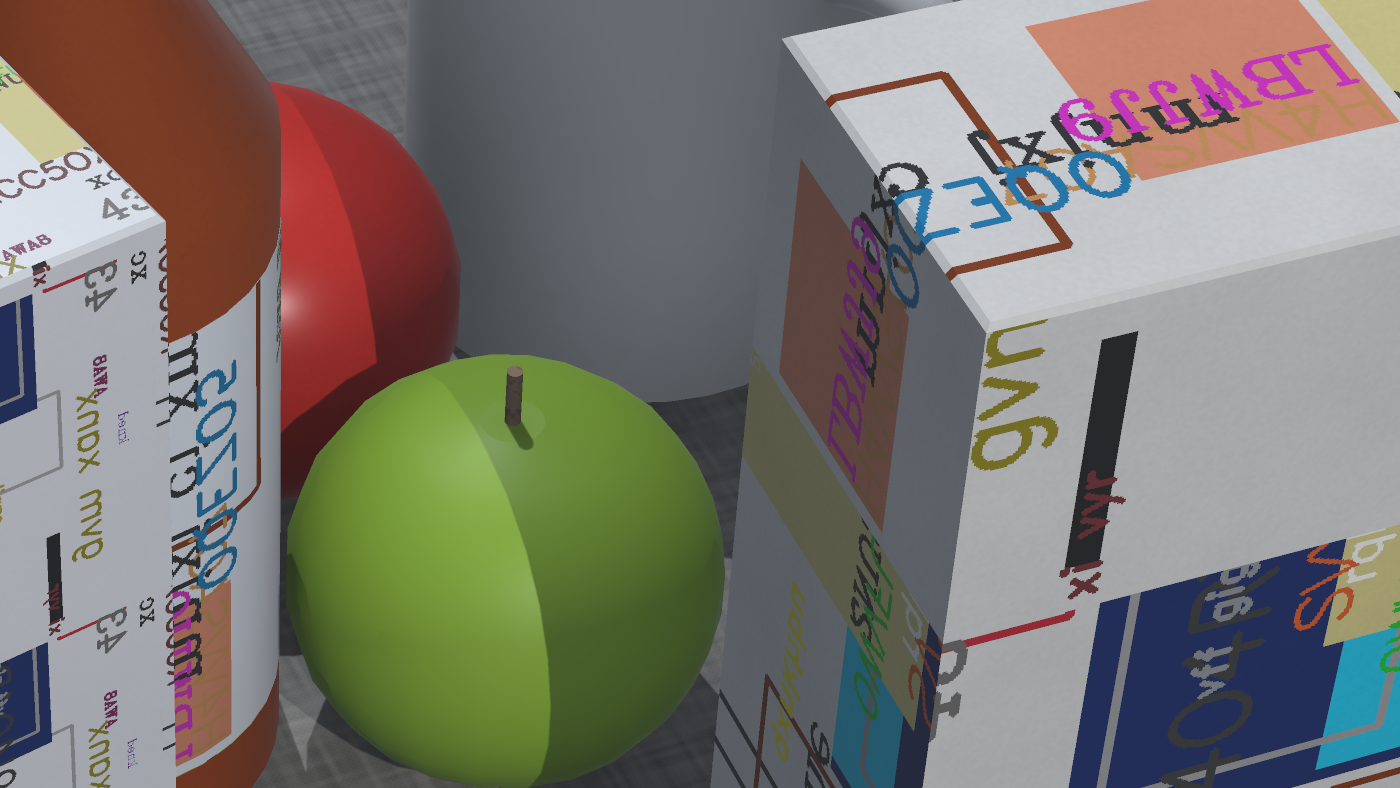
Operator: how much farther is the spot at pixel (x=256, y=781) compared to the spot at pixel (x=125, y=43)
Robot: roughly 10.0 centimeters
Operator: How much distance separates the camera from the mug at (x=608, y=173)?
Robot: roughly 76.7 centimeters
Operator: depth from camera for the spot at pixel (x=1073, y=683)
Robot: roughly 55.5 centimeters
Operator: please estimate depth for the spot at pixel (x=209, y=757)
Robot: roughly 71.0 centimeters
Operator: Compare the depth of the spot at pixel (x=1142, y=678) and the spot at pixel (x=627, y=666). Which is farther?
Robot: the spot at pixel (x=627, y=666)
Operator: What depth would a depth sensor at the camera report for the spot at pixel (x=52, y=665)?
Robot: roughly 60.3 centimeters
